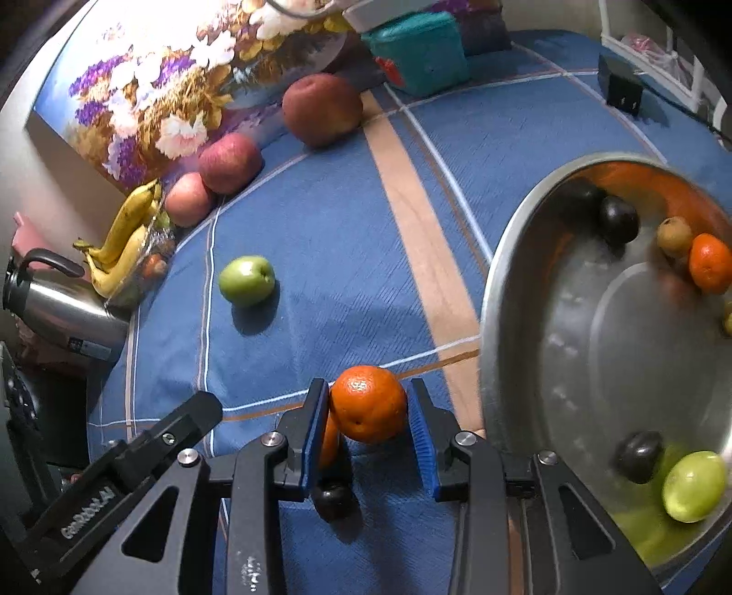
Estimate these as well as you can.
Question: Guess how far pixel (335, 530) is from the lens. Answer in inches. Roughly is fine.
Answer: approx. 5in

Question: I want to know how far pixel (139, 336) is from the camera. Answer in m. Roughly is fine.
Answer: approx. 0.30m

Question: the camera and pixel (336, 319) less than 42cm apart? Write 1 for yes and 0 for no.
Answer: 1

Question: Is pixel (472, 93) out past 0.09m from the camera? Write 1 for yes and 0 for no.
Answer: 1

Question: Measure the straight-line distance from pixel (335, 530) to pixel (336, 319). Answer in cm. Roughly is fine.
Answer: approx. 13cm

